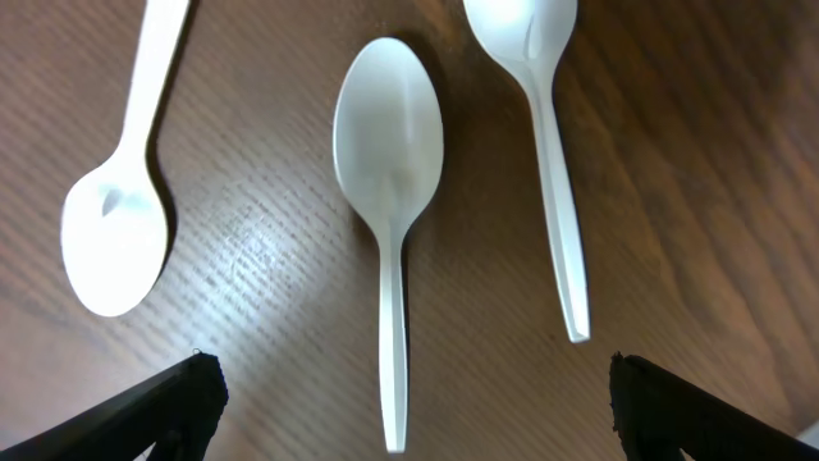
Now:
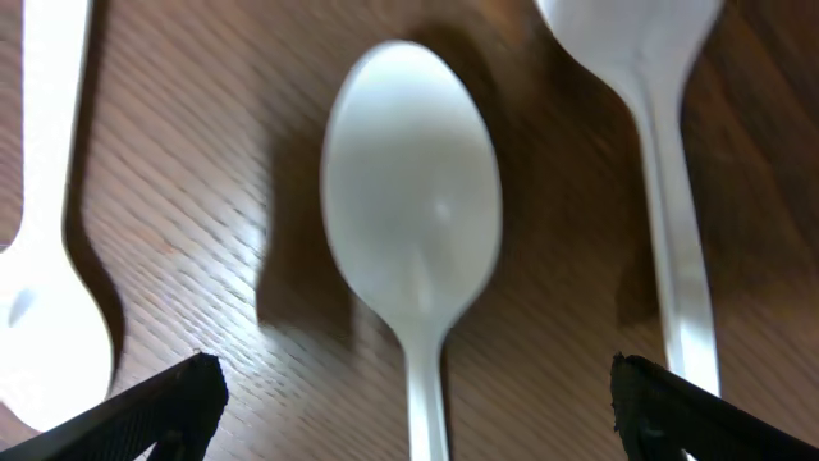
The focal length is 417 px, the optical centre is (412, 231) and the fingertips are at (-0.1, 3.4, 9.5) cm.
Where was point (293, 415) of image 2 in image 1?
[294, 303]
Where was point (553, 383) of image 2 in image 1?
[476, 278]
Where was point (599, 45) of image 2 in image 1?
[505, 50]
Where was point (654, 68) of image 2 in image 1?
[536, 65]
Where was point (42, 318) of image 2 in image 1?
[124, 214]
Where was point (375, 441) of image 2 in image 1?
[352, 324]
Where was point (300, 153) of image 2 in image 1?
[315, 108]
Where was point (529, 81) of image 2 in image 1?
[464, 70]
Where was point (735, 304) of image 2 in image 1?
[596, 225]
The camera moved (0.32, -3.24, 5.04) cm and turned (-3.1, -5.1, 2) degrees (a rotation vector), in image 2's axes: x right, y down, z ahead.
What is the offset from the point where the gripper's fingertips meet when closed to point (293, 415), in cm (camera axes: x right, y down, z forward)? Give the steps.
Match in image 1: (294, 303)
Lens distortion: small
With the camera's turn undone = (294, 303) rotated by (3.1, 5.1, -2) degrees = (336, 282)
Shift in y = 282 - 415 = -133 px
Pixels from centre = 282 - 231 = 51 px
Depth = (focal length * move down - pixels from centre * move ahead) / shift = (417 * (-3.24) - 51 * 5.04) / (-133) = (-1351.08 - 257.04) / (-133) = -1608.12 / (-133) = 12.1 cm
Right of the camera = (x - centre x) * depth / focal length = (293 - 412) * 12.1 / 417 = -3.5 cm
Down from the camera = (y - centre y) * depth / focal length = (415 - 231) * 12.1 / 417 = 5.3 cm
Offset = (right, down, depth) - fingertips = (-3.5, 5.3, 12.1) - (-0.1, 3.4, 9.5) = (-3.4, 1.9, 2.6) cm
Between the fingers? no
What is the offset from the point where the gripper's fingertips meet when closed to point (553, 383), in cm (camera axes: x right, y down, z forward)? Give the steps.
Match in image 1: (476, 278)
Lens distortion: small
With the camera's turn undone = (476, 278) rotated by (3.1, 5.1, -2) degrees = (515, 253)
Shift in y = 253 - 383 = -130 px
Pixels from centre = 253 - 231 = 22 px
Depth = (focal length * move down - pixels from centre * move ahead) / shift = (417 * (-3.24) - 22 * 5.04) / (-130) = (-1351.08 - 110.88) / (-130) = -1461.96 / (-130) = 11.2 cm
Right of the camera = (x - centre x) * depth / focal length = (553 - 412) * 11.2 / 417 = 3.8 cm
Down from the camera = (y - centre y) * depth / focal length = (383 - 231) * 11.2 / 417 = 4.1 cm
Offset = (right, down, depth) - fingertips = (3.8, 4.1, 11.2) - (-0.1, 3.4, 9.5) = (3.9, 0.7, 1.7) cm
Between the fingers? maybe
